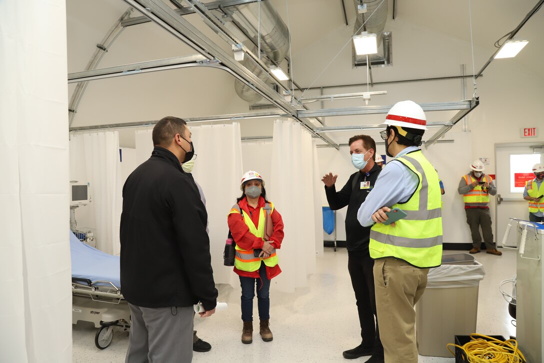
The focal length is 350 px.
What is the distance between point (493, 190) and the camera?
6.59m

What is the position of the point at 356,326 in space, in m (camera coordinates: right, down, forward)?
(0.82, 1.40, 3.43)

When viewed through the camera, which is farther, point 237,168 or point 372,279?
point 237,168

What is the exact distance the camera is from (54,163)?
1169mm

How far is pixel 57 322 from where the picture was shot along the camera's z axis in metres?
1.18

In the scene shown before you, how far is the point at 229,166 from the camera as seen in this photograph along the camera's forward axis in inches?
172

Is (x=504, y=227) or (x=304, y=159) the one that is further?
(x=504, y=227)

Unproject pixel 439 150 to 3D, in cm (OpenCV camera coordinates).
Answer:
(341, -62, 720)

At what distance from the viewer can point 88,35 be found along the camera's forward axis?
415cm

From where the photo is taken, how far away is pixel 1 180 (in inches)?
42.0

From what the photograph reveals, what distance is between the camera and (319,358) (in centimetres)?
286

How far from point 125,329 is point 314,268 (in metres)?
2.65

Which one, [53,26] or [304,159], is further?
[304,159]

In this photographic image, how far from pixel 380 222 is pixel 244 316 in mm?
1882

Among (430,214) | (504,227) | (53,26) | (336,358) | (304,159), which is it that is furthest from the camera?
(504,227)

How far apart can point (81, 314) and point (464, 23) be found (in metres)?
7.36

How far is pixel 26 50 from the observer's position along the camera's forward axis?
1.11 meters

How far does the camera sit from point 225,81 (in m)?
7.75

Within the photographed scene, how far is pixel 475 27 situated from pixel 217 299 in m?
6.34

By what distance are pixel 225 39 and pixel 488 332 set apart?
3.43 metres

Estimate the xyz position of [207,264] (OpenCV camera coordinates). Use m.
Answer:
(-0.30, 0.38, 1.64)

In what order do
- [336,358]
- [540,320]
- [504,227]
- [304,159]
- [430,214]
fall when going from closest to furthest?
[430,214]
[540,320]
[336,358]
[304,159]
[504,227]

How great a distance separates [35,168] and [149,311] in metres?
0.82
